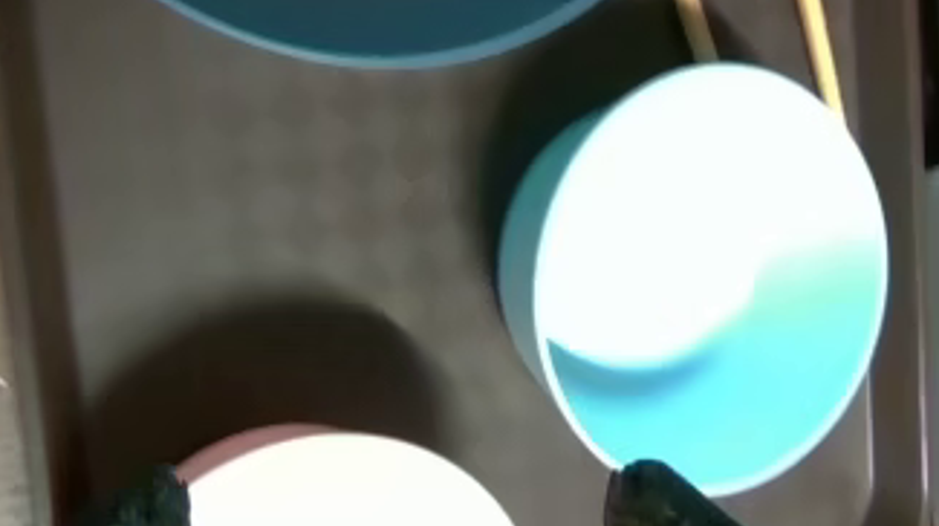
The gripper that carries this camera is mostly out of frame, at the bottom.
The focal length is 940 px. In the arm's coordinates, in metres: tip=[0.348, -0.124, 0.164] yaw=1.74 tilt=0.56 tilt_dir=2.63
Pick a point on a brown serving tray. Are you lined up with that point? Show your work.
Brown serving tray: at (252, 195)
Spot straight below the gripper: (158, 285)
Offset right in the picture ≈ 0.026 m
Offset up in the picture ≈ 0.025 m
Picture right, in the arm's axes = (cos(yaw), sin(yaw)) = (cos(1.74), sin(1.74)) = (-0.168, 0.986)
Picture up, in the arm's axes = (-sin(yaw), cos(yaw)) = (-0.986, -0.168)
Move = offset right · picture right + offset up · picture up = 0.026 · (-0.168, 0.986) + 0.025 · (-0.986, -0.168) = (-0.029, 0.021) m
New position = tip + move = (0.348, -0.124) + (-0.029, 0.021) = (0.319, -0.103) m
Distance to move = √((-0.029)² + 0.021²) = 0.036 m
Lined up (within 0.02 m)? 0.036 ≥ 0.02, so no
